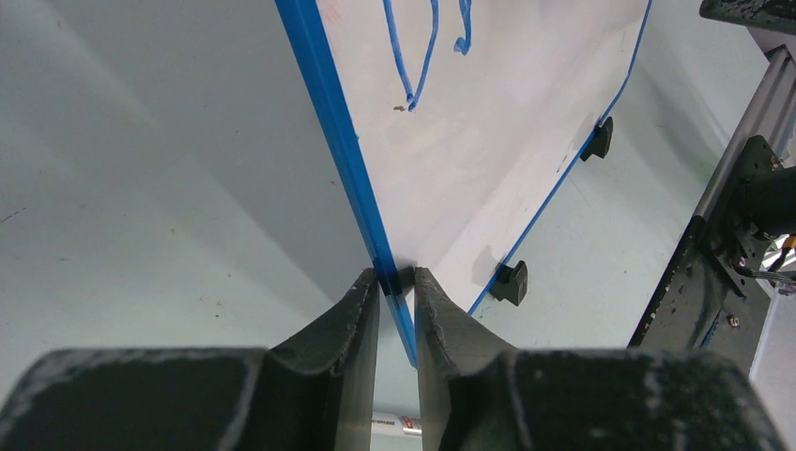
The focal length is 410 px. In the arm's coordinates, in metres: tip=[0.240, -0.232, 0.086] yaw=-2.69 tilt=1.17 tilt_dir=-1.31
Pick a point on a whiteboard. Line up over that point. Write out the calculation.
Whiteboard: at (471, 127)
Where the gripper would land: (396, 277)
Error right in the picture ≈ 0.014 m
Error up in the picture ≈ 0.049 m
Picture right, in the arm's axes = (cos(yaw), sin(yaw)) = (cos(-2.69), sin(-2.69)) = (-0.900, -0.436)
Picture up, in the arm's axes = (-sin(yaw), cos(yaw)) = (0.436, -0.900)
Move = error right * picture right + error up * picture up = 0.014 * (-0.900, -0.436) + 0.049 * (0.436, -0.900) = (0.009, -0.050) m
New position = tip + move = (0.240, -0.232) + (0.009, -0.050) = (0.249, -0.282) m
Distance to move = sqrt(0.009^2 + (-0.050)^2) = 0.051 m
Lined up before the move (within 0.02 m)? 0.051 >= 0.02, so no
